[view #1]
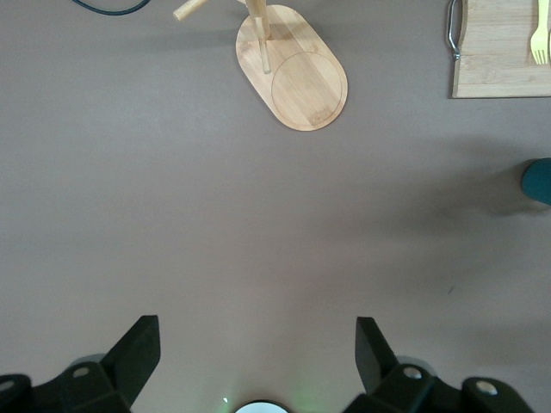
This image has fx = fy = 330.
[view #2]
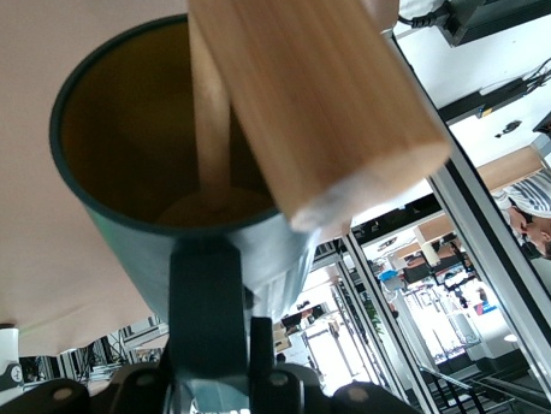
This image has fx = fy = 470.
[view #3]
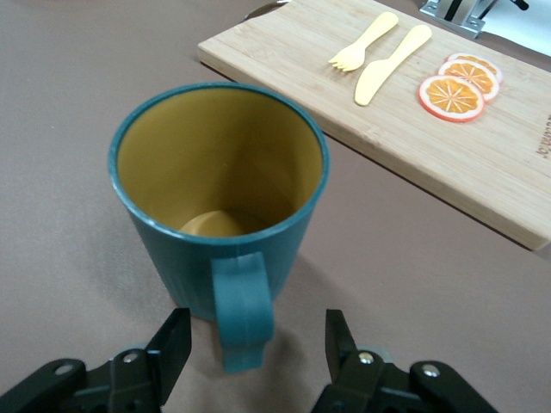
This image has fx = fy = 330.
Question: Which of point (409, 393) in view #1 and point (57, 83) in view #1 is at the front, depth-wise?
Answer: Point (409, 393) in view #1

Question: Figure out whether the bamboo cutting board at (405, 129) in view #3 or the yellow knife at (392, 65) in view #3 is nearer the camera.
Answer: The bamboo cutting board

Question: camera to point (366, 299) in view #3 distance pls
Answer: 20.0 centimeters

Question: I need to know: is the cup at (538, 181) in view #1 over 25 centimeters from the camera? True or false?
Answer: True

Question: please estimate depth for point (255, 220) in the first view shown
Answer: 62.7 centimeters

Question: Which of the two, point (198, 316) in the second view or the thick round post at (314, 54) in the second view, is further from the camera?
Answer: Point (198, 316) in the second view

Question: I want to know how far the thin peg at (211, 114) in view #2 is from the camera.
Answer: 10.4 centimeters

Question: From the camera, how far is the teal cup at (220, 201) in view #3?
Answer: 21.5 centimeters

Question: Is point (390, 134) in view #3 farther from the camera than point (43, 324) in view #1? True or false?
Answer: False

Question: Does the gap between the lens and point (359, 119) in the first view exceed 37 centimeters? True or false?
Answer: True

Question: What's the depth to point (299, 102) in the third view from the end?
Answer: 57.1 centimeters

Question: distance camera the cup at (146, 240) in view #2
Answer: 10.8 centimeters

